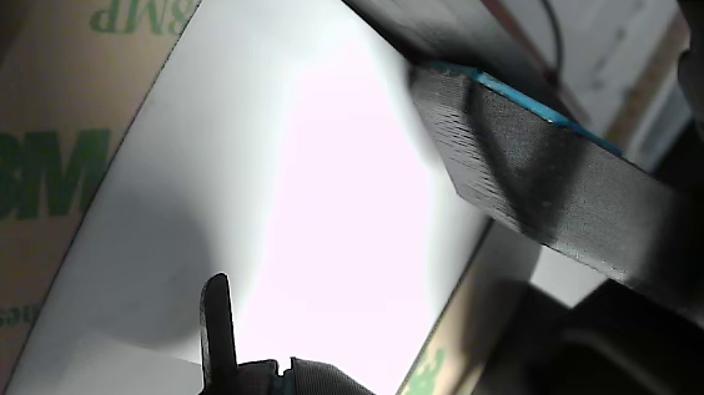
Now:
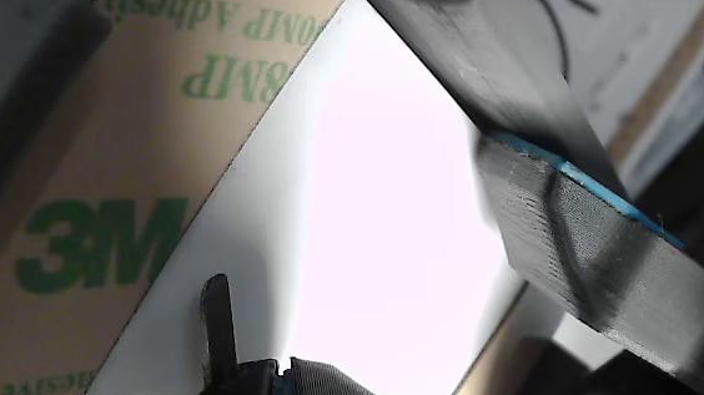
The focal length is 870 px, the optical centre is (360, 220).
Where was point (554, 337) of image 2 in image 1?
[532, 279]
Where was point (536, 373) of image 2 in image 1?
[515, 316]
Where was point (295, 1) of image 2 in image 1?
out of view
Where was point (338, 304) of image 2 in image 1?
[283, 239]
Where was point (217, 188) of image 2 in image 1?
[138, 119]
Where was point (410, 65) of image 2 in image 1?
out of view
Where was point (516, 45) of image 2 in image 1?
out of view
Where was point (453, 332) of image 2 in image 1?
[415, 270]
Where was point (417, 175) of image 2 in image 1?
[346, 105]
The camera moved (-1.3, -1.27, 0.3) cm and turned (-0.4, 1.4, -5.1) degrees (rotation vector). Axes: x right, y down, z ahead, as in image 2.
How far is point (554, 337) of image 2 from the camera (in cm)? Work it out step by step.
In image 1: (532, 279)
Lens distortion: too large to triangulate
Estimated depth ≈ 21.4 cm
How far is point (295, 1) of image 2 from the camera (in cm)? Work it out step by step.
In image 1: out of view, so can't triangulate
Estimated depth ≈ 9.9 cm
